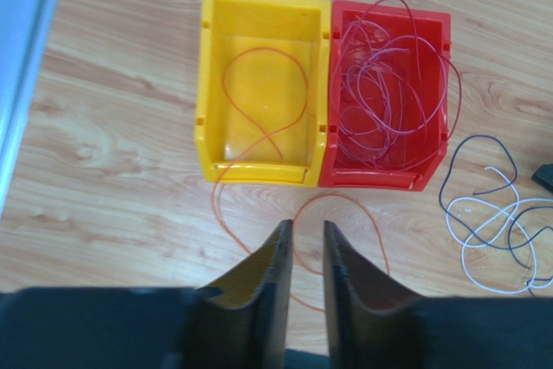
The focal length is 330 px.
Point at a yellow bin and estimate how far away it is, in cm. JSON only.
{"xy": [208, 100], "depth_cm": 30.4}
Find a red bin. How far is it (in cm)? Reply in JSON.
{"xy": [431, 166], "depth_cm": 34.2}
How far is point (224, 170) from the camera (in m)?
0.340
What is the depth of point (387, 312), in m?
0.041
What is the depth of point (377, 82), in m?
0.397
